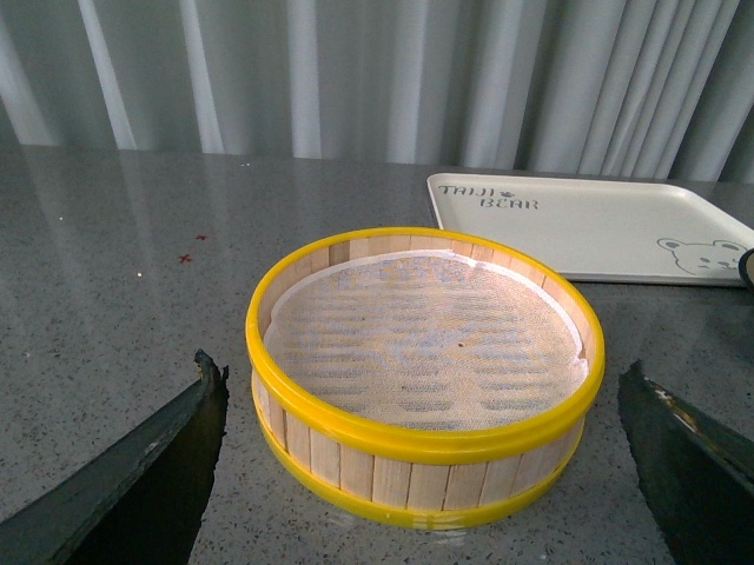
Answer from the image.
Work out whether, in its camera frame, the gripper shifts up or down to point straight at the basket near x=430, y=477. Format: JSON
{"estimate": "down"}
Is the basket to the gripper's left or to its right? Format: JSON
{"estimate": "right"}
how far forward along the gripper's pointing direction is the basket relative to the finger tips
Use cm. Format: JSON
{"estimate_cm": 6.6}
